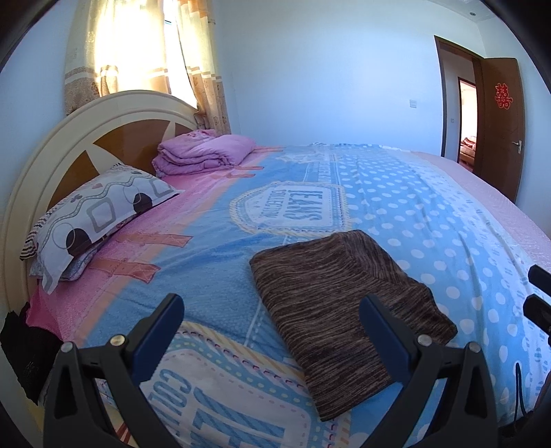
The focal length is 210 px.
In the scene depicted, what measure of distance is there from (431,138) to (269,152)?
81.70 inches

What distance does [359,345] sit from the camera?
0.188 m

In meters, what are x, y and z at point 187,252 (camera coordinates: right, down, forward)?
(-0.167, 0.036, 0.409)

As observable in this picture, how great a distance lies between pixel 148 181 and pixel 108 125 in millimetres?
454

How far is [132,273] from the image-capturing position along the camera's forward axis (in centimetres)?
35.7

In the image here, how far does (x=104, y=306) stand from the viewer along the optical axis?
278mm

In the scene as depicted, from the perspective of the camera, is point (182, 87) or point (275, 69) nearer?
point (182, 87)

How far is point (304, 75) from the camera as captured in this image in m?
1.790

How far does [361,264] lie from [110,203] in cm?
63.7

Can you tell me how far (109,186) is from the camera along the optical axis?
1.611 ft

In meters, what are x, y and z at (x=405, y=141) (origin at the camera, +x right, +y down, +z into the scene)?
(1.562, -1.066, 1.886)

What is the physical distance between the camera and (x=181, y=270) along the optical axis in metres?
0.364

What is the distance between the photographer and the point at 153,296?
0.305 metres

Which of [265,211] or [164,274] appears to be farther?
[265,211]

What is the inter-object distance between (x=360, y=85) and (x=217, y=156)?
189.0 cm

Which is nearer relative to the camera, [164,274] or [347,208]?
[164,274]

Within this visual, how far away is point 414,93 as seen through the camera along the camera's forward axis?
1.547m
